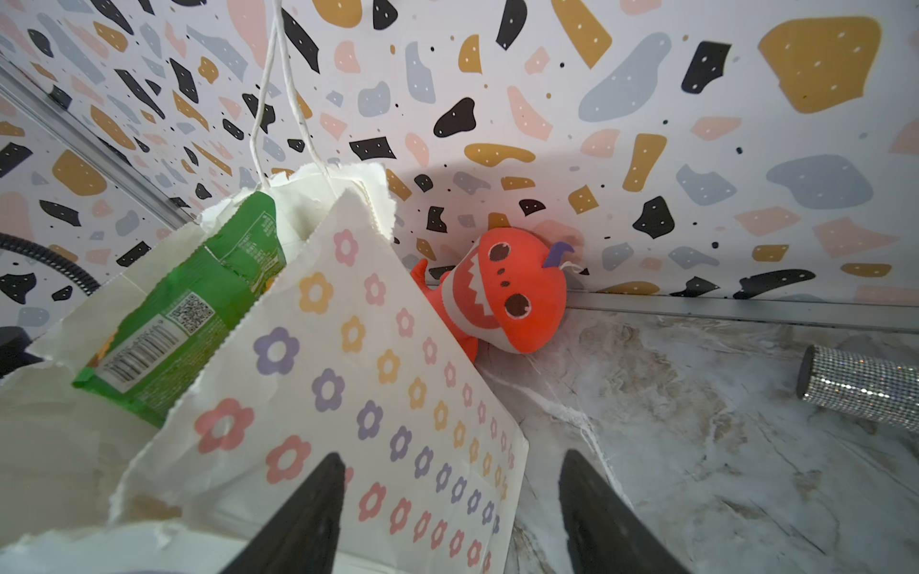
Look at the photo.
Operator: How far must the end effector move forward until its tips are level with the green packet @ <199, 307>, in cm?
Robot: Depth-wise, along the approach, the green packet @ <199, 307> lies in front of the fingers by 9.0 centimetres.
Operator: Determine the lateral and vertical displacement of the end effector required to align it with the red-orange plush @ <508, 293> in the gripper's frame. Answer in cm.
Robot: To center the red-orange plush @ <508, 293> on the tool axis, the gripper moves 5.5 centimetres to the right and 5.4 centimetres down.
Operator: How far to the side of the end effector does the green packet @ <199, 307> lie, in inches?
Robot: With respect to the gripper tips, the lateral displacement of the green packet @ <199, 307> is 5.3 inches to the left.
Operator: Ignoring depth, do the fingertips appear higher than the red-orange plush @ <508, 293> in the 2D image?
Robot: No.
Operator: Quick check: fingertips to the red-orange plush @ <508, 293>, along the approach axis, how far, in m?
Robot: The approach depth from the fingertips to the red-orange plush @ <508, 293> is about 0.203 metres.
